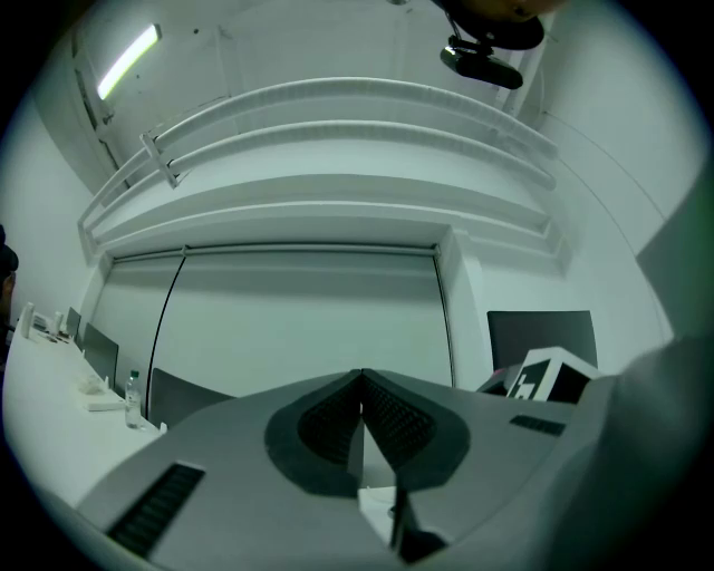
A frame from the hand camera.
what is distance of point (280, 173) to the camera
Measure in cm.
around 74.8 cm
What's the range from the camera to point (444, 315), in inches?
around 31.1 in
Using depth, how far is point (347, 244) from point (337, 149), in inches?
around 22.5 in
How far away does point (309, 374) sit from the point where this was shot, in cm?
around 68.4 cm
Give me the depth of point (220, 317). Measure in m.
around 0.783 m
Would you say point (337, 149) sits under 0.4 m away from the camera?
no
